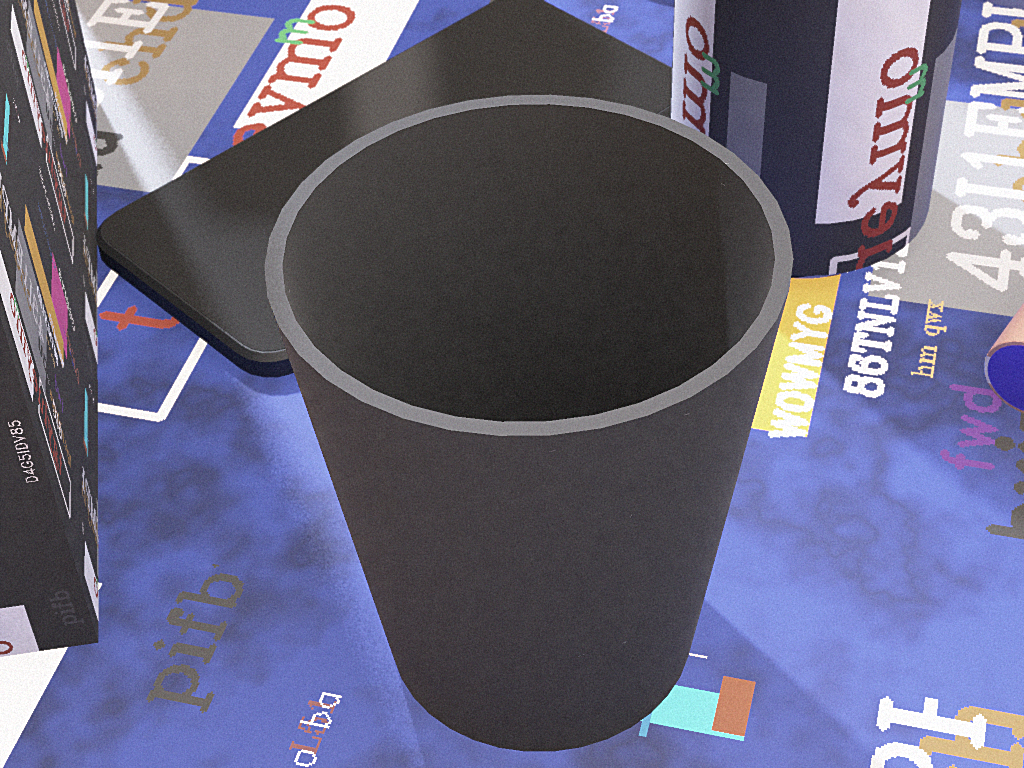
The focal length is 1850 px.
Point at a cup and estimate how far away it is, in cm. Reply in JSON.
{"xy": [523, 321], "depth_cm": 36.9}
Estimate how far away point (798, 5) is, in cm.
39.7
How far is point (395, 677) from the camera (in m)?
0.37
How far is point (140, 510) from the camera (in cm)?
40.8
